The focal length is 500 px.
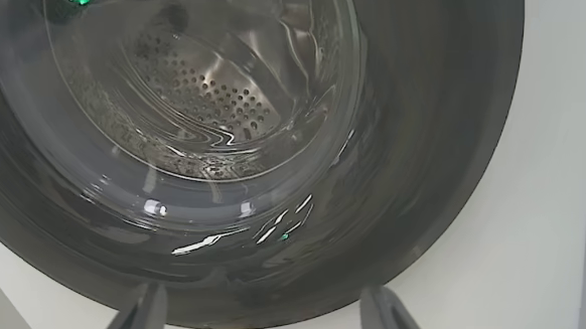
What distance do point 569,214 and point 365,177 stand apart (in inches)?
7.03

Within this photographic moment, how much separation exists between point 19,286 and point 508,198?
508 millimetres

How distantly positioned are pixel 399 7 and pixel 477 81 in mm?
68

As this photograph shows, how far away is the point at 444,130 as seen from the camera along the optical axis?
356 millimetres

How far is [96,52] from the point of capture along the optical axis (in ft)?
1.40

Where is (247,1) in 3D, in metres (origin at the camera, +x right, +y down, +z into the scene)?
(-0.036, -0.120, 0.398)

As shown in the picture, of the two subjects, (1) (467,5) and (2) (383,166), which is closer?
(1) (467,5)

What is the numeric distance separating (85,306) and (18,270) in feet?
0.27

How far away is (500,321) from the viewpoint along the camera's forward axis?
48.4 centimetres

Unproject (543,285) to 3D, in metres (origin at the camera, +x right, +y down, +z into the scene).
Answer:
(0.229, 0.111, 0.461)

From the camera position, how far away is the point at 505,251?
1.466ft

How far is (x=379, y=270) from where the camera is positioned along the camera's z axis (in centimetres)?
40.7

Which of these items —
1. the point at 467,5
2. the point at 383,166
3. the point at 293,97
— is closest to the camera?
the point at 467,5

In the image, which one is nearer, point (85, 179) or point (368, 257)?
point (368, 257)

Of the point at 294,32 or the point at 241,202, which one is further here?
the point at 241,202

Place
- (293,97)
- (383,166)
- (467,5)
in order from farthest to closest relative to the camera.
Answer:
(293,97)
(383,166)
(467,5)

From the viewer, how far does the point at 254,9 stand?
402 millimetres

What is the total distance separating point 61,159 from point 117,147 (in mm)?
52

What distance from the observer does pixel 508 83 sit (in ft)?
1.09

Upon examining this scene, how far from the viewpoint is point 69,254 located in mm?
459

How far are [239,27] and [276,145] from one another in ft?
0.34

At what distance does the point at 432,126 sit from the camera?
0.36 metres

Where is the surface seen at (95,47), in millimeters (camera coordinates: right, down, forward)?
(-166, -97, 424)
